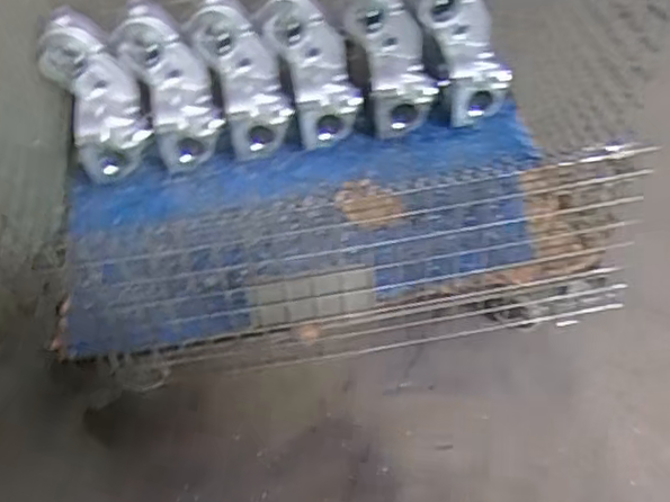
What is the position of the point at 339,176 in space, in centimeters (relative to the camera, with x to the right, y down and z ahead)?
(1.1, -18.0, 177.7)

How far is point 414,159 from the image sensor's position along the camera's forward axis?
1786mm

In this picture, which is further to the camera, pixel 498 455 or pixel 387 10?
pixel 387 10

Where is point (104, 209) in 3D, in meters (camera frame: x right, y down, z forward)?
(-0.568, -0.100, 1.813)

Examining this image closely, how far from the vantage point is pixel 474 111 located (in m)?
1.790

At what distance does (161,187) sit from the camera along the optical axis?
1.827 m

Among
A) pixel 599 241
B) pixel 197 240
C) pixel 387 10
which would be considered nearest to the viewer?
pixel 197 240

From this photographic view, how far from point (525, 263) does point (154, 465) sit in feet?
2.945

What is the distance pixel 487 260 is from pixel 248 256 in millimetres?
463

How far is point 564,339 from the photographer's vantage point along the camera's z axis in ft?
5.041

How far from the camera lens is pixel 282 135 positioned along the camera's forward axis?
180.6 cm

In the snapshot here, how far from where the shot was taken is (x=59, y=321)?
54.60 inches

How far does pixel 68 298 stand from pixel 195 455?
44.6 centimetres

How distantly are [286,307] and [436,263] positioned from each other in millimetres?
301

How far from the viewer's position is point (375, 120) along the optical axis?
1.831 m

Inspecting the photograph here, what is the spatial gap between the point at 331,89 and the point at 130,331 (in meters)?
0.786

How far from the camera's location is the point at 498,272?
1.452 m

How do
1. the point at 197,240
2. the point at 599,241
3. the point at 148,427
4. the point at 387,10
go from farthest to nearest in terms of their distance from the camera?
the point at 387,10 → the point at 148,427 → the point at 599,241 → the point at 197,240

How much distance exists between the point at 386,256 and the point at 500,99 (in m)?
0.632

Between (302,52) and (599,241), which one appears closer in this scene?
(599,241)

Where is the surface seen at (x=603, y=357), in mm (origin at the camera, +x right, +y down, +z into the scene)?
(572, 227, 1535)

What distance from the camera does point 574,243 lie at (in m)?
1.423

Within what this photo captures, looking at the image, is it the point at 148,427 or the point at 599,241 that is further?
the point at 148,427
